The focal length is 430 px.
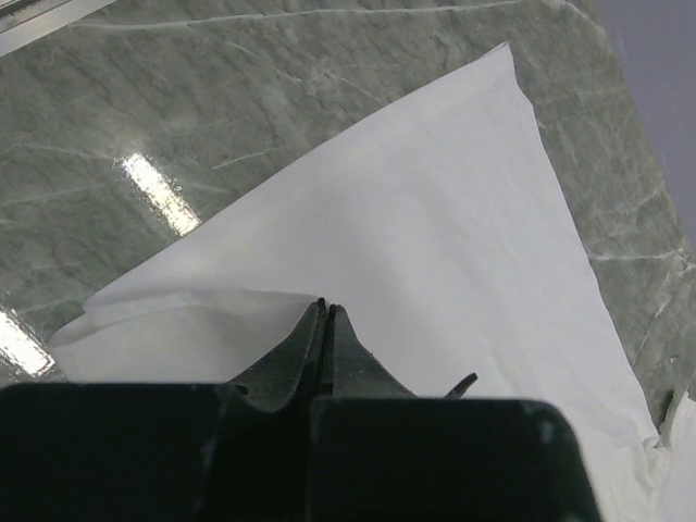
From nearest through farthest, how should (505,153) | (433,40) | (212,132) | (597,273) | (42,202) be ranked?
1. (42,202)
2. (212,132)
3. (433,40)
4. (505,153)
5. (597,273)

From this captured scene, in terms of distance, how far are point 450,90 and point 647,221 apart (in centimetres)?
25.8

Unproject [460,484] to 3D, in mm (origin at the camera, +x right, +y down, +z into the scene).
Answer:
(8, 15, 29)

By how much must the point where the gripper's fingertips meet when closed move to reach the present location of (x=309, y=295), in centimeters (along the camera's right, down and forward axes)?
(-1.7, 0.2, 11.2)

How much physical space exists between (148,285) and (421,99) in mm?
210

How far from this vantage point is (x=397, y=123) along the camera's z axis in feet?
0.931

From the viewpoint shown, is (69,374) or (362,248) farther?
(362,248)

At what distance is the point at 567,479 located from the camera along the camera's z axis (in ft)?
0.098

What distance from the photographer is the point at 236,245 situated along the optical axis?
241 mm

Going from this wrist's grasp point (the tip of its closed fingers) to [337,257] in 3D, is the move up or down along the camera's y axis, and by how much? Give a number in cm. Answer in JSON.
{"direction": "up", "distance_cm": 2.2}

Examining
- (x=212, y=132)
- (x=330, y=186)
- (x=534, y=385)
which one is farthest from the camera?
(x=534, y=385)

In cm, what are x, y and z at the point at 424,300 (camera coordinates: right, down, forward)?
(5.5, 2.6, 29.8)

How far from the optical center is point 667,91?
0.372 m

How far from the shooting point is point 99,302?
0.213m

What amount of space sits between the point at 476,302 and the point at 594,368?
156 mm

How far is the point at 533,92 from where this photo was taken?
33.7cm

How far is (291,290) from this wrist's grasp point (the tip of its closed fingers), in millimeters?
111

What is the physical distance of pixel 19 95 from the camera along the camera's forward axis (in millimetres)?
196

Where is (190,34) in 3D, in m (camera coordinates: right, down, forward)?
(-0.084, -0.124, 0.227)

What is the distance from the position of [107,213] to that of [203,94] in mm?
82

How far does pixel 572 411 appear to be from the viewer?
1.220 feet

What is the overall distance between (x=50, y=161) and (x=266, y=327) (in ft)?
0.453

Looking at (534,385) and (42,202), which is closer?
(42,202)

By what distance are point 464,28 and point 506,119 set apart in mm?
72

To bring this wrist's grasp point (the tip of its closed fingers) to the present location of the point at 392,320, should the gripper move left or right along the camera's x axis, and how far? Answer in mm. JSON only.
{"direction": "right", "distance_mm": 37}

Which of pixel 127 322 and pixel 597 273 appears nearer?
pixel 127 322

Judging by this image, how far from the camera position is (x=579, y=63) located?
359mm
